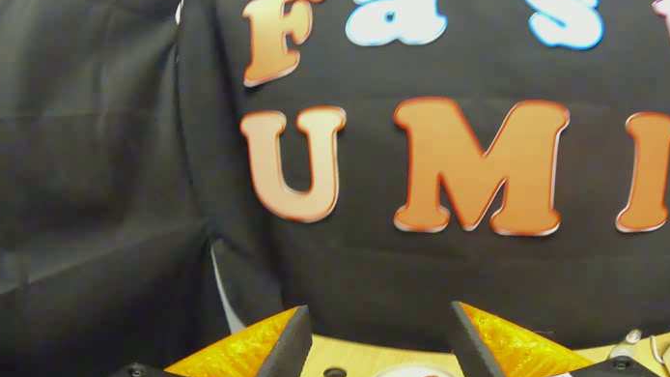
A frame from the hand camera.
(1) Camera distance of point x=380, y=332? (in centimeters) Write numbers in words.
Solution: Seventy-three centimetres.
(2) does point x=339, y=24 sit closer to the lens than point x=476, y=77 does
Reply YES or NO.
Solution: NO.
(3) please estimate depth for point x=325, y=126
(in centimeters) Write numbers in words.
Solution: Seventy centimetres.
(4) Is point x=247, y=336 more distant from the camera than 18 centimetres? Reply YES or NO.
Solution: NO.
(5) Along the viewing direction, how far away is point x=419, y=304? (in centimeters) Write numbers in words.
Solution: Sixty-five centimetres.
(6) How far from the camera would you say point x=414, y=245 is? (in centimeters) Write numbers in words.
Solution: Sixty-four centimetres.
